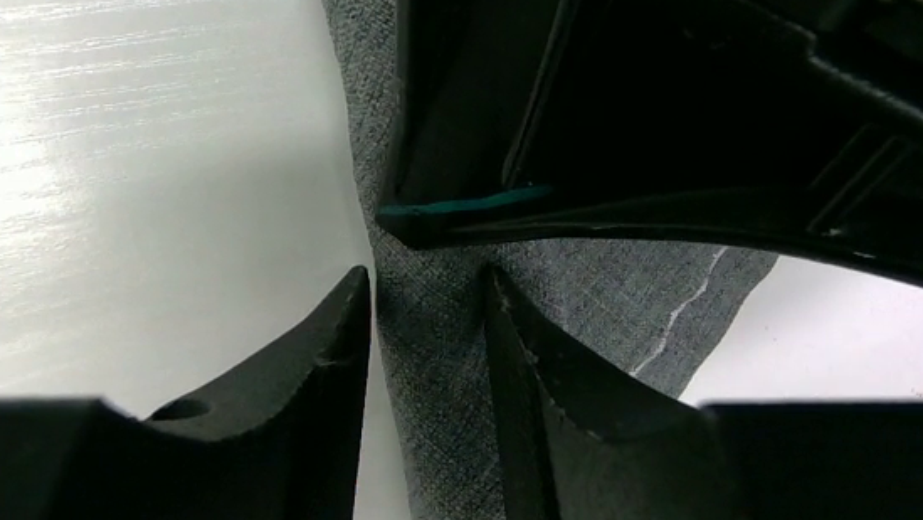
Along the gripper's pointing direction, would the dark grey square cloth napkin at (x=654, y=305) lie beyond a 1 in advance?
no
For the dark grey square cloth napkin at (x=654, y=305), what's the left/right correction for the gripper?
It's 6.6 cm right.
